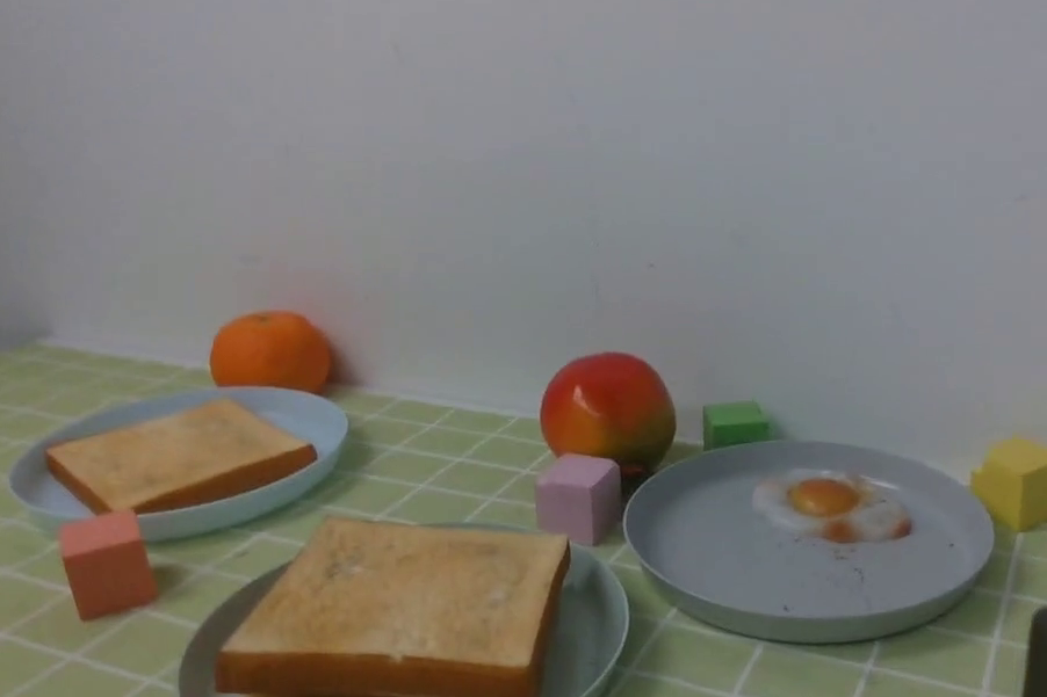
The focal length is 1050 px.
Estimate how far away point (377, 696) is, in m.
0.409
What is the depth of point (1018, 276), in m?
0.557
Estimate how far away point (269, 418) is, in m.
0.706
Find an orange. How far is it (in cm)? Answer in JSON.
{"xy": [269, 349], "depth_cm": 72.9}
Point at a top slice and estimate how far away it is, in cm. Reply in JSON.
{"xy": [187, 459], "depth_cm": 60.8}
